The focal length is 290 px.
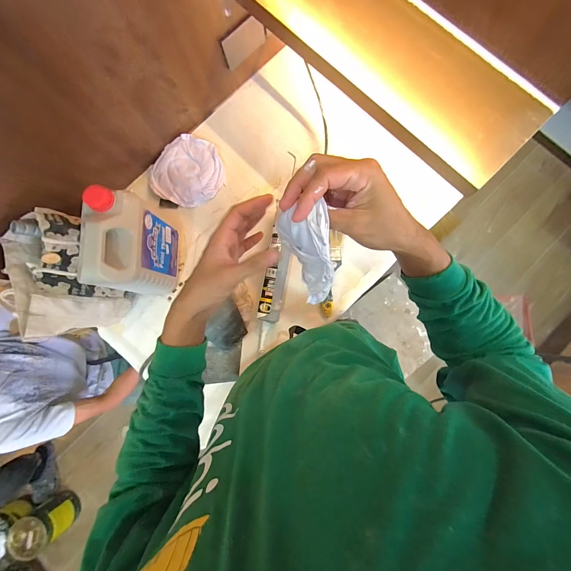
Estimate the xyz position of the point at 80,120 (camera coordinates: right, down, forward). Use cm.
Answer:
(-38.7, -31.2, 55.1)

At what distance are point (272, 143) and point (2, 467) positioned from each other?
1.503m

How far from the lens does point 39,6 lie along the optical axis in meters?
0.395

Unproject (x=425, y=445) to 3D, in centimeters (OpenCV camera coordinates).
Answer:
(10.0, 11.4, 20.8)

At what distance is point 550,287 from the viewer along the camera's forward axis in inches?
50.86

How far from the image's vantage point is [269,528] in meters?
0.201

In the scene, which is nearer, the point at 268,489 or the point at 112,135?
the point at 268,489

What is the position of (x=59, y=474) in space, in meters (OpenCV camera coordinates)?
(-0.956, 0.798, 1.277)

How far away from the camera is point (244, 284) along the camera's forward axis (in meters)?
0.696

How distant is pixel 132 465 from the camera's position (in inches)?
13.20

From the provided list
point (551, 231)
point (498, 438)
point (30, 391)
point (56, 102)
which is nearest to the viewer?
point (498, 438)

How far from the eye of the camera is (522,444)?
19.4cm

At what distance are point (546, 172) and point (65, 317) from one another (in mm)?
1873

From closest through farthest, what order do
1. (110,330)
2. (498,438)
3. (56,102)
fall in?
(498,438) → (56,102) → (110,330)

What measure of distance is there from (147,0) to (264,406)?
64.8cm

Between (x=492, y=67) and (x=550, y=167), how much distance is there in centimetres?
122.2

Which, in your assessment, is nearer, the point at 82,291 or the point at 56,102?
the point at 56,102

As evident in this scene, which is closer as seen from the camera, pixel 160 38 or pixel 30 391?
pixel 160 38

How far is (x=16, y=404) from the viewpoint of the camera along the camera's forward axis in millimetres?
800

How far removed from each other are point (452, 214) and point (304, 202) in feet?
4.489

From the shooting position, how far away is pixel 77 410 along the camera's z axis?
895 millimetres

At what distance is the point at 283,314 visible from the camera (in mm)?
696

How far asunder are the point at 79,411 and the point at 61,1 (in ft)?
3.165
